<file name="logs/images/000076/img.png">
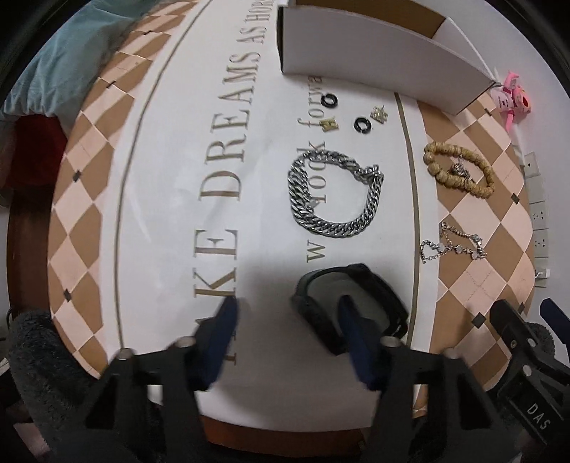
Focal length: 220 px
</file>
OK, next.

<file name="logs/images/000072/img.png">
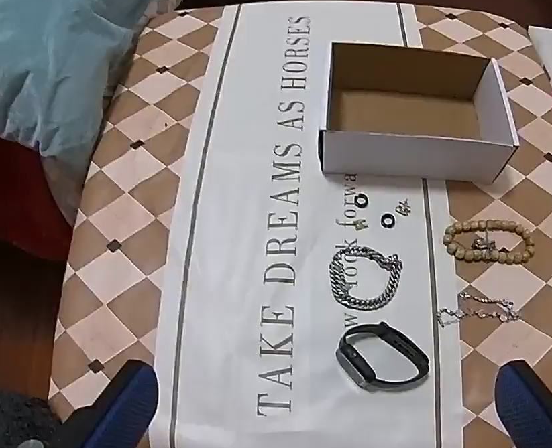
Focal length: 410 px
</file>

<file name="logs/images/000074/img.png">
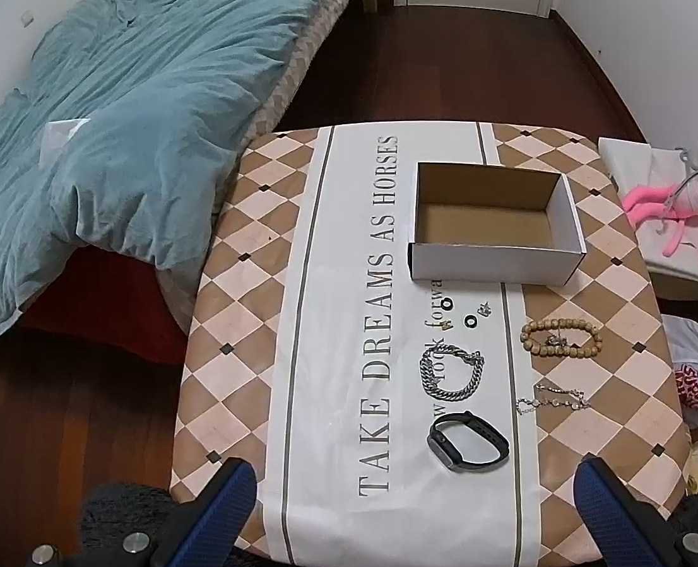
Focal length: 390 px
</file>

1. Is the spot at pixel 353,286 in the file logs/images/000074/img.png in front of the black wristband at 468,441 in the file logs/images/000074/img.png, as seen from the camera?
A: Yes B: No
B
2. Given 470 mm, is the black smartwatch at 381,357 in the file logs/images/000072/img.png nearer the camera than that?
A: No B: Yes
B
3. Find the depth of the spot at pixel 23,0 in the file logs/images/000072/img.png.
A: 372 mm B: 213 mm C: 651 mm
A
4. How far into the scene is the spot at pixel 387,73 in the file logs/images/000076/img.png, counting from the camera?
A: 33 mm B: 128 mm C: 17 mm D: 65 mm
B
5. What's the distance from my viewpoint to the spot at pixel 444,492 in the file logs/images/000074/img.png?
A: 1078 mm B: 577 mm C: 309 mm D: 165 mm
C
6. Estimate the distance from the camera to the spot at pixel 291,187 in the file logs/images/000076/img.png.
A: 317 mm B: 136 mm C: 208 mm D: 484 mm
B
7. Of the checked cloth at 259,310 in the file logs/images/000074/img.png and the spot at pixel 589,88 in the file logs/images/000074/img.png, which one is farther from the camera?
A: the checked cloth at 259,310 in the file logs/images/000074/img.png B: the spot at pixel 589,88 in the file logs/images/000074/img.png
B
